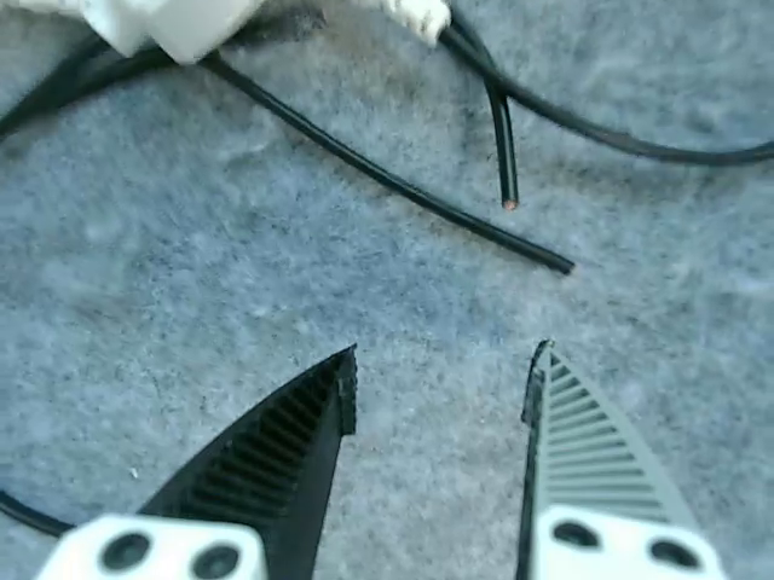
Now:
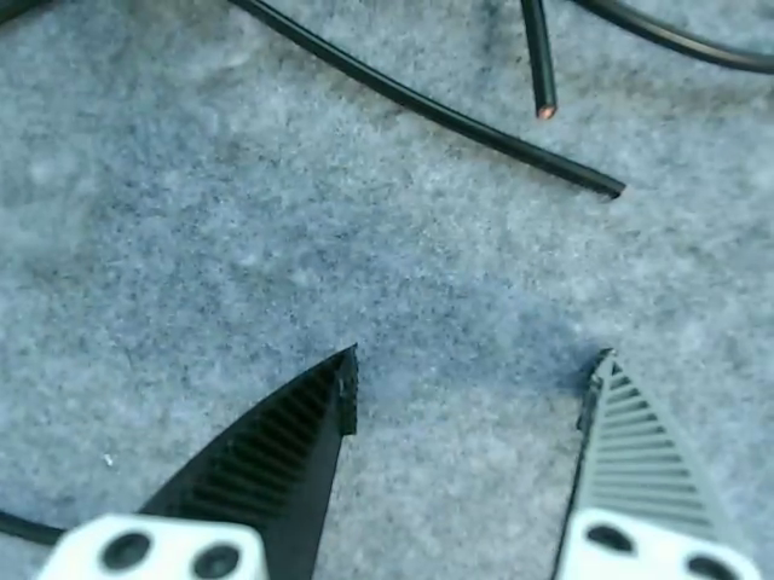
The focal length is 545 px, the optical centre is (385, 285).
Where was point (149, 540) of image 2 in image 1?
on the gripper
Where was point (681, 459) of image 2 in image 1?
on the gripper
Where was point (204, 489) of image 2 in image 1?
on the gripper
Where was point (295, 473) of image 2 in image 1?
on the gripper
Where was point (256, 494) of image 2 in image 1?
on the gripper
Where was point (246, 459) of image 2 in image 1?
on the gripper
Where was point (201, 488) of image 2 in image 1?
on the gripper
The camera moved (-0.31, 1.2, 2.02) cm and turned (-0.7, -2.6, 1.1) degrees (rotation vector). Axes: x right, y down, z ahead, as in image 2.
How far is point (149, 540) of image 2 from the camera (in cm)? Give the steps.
Match in image 1: it moves with the camera, so can't triangulate
Depth by eye ≈ 7.6 cm
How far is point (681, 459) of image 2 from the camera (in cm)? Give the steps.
Match in image 1: it moves with the camera, so can't triangulate
Depth by eye ≈ 9.0 cm
